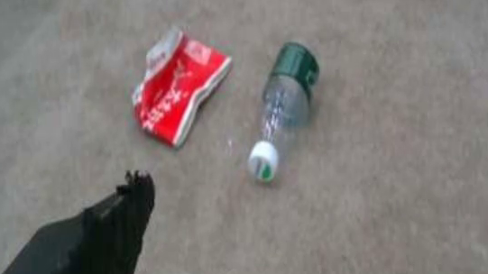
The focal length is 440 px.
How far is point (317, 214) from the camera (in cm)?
48.1
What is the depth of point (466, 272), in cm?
42.7
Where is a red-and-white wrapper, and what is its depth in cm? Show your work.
Pixel: (185, 68)
Opposite edges: (149, 133), (199, 42)
Size in pixels = √((199 − 149)² + (133 − 42)²) = 104 px
Real size ≈ 14.9 cm
Depth = focal length × real size / size in pixels = 440 × 14.9 / 104 = 63.0 cm
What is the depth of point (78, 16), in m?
0.792
